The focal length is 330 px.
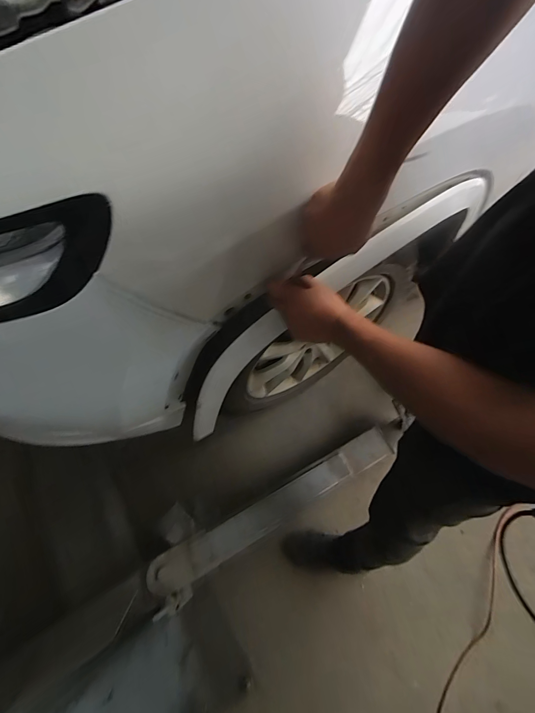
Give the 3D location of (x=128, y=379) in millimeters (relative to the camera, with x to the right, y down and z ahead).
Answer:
(-233, 38, 555)

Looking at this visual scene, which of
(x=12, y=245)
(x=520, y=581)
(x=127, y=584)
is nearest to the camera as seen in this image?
(x=12, y=245)

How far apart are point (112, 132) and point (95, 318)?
0.220 meters

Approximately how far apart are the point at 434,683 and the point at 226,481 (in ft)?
2.553

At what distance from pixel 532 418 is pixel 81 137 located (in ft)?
1.694

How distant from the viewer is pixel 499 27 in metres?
0.246

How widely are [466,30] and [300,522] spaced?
102.9 centimetres

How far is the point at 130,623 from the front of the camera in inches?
30.74

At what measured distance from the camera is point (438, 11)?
24.6 centimetres

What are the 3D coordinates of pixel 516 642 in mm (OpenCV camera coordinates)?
(843, 969, 1118)

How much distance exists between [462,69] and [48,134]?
412mm

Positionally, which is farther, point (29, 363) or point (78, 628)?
point (78, 628)

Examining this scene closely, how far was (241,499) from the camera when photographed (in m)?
1.023

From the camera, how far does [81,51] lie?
33.5cm

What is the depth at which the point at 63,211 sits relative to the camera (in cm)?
34.4

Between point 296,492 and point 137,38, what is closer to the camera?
point 137,38

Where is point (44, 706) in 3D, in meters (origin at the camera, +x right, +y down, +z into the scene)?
(-0.372, 0.584, 0.550)

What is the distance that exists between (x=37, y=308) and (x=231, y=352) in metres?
0.261

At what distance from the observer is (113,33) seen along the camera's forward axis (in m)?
0.332

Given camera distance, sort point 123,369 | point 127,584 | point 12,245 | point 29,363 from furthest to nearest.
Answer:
1. point 127,584
2. point 123,369
3. point 29,363
4. point 12,245

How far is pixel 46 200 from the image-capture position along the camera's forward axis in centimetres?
39.4

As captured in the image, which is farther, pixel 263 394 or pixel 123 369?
pixel 263 394

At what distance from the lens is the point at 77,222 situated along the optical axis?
1.150 feet
